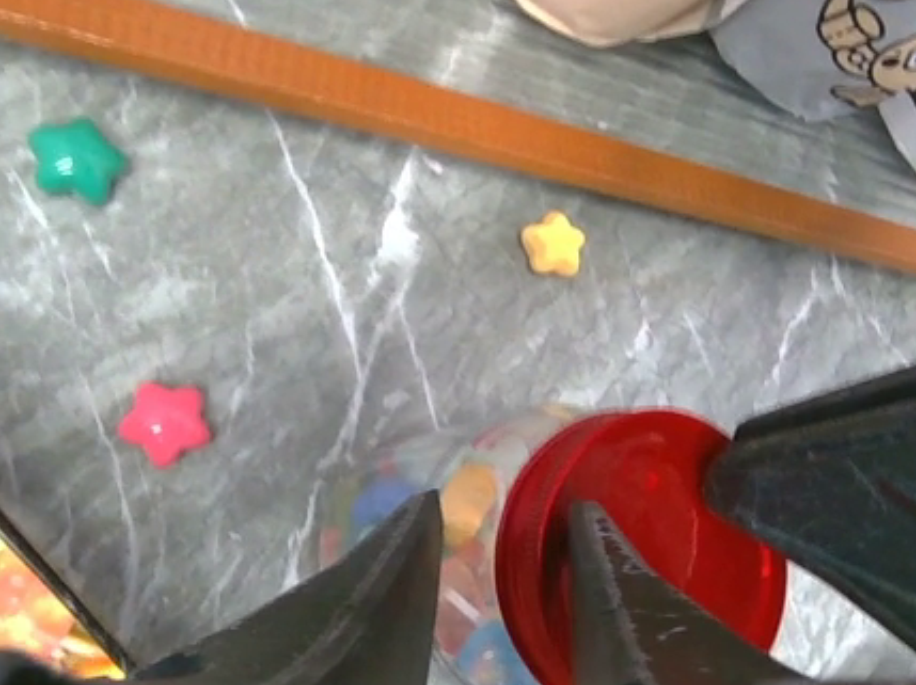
the pink star at x=165, y=423/the yellow star at x=554, y=242 farther from lens:
The yellow star.
the red lid camera range:
16.4 centimeters.
grip width for the yellow star at x=554, y=242:
2.2 centimeters.
depth to the small jar at x=526, y=622:
15.1 centimeters.
